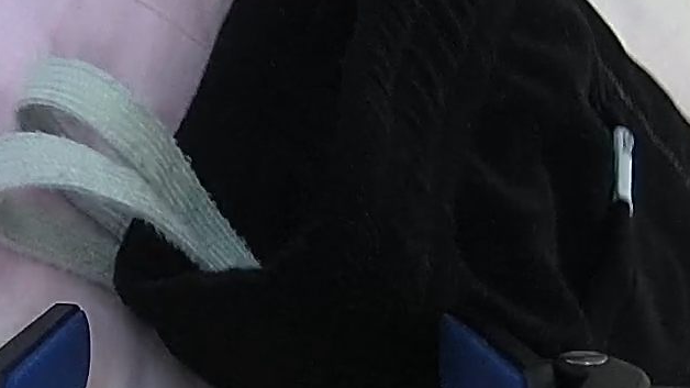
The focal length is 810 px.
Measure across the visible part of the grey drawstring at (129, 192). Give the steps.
Actual span ≈ 3.8 cm
Opposite edges: (75, 274), (170, 131)
Span in pixels = √((170 - 75)² + (274 - 131)²) = 172 px
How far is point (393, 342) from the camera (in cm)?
15.2
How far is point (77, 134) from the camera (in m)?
0.17
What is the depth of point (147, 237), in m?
0.17
